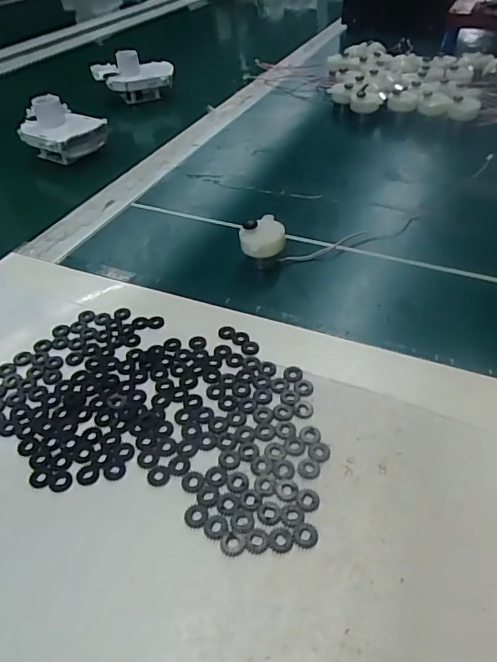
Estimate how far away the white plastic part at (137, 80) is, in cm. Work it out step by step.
Opposite edges: (95, 64), (169, 89)
Physical span ≈ 10.2 cm
Span in the image = √((169 − 95)² + (89 − 64)²) = 78 px
Focal length ≈ 470 px
Distance from the camera = focal length × physical span ÷ span in the image = 470 × 10.2 ÷ 78 = 61.5 cm
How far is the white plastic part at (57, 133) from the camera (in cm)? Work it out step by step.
Opposite edges: (26, 110), (102, 146)
Physical span ≈ 8.7 cm
Span in the image = √((102 − 26)² + (146 − 110)²) = 84 px
Distance from the camera = focal length × physical span ÷ span in the image = 470 × 8.7 ÷ 84 = 48.7 cm
